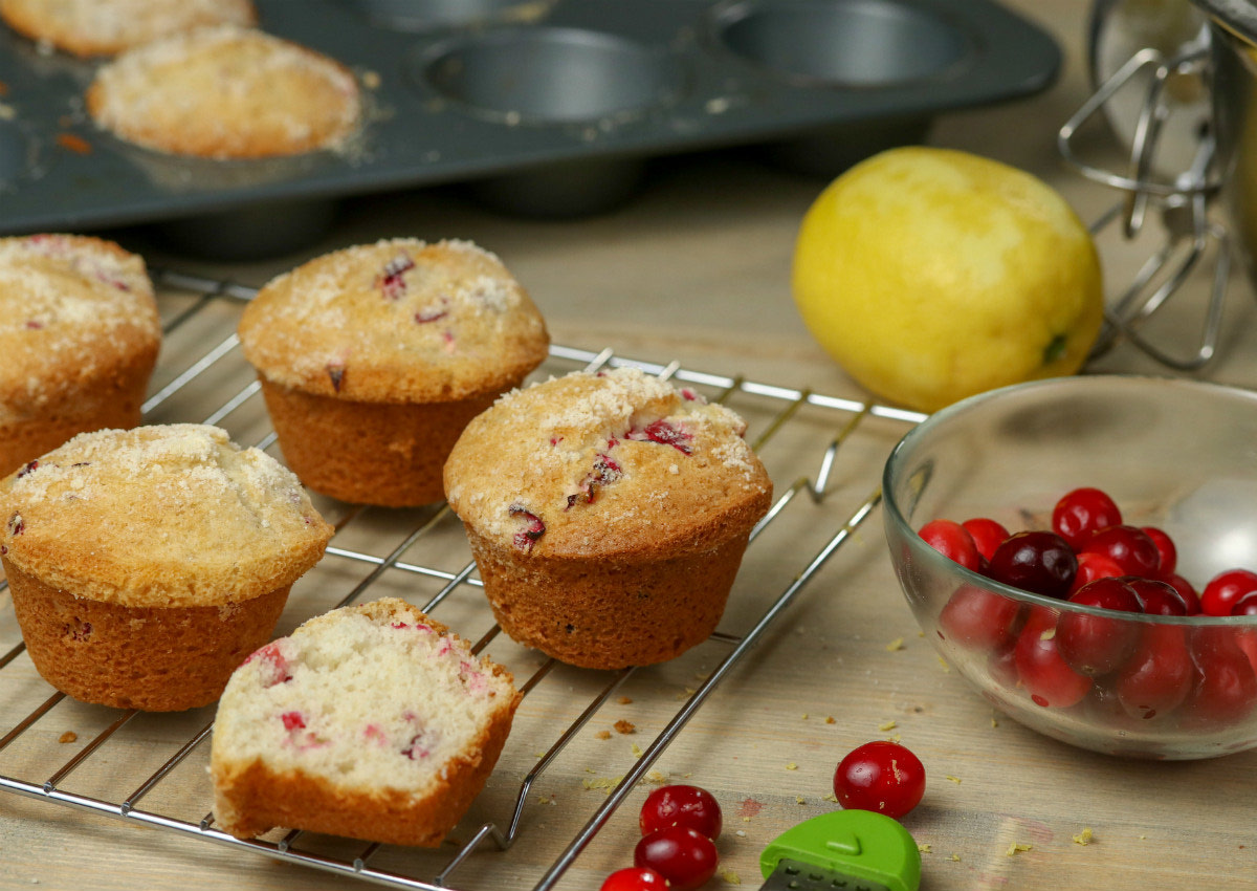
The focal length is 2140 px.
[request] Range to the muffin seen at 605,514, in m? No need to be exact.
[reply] about 0.46 metres
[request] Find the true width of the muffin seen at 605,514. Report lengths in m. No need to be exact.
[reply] about 0.07 metres
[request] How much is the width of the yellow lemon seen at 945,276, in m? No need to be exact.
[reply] about 0.07 metres
